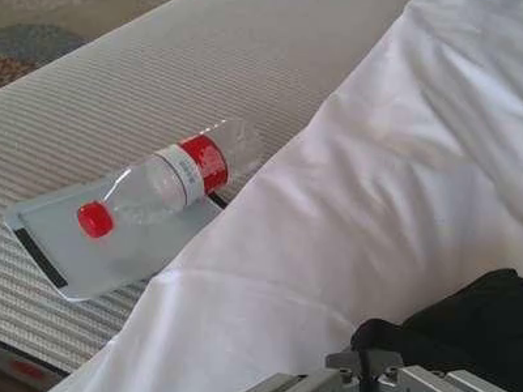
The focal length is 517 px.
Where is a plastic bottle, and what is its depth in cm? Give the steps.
Position in the image: (166, 178)
Edges: (81, 227), (257, 134)
Span in the image = sqrt((257 - 81)**2 + (227 - 134)**2) = 199 px
Actual span ~ 21.1 cm
Depth = focal length * actual span / span in the image = 517 * 21.1 / 199 = 54.8 cm
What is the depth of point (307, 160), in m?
0.384
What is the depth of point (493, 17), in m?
0.680
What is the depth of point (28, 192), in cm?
51.5
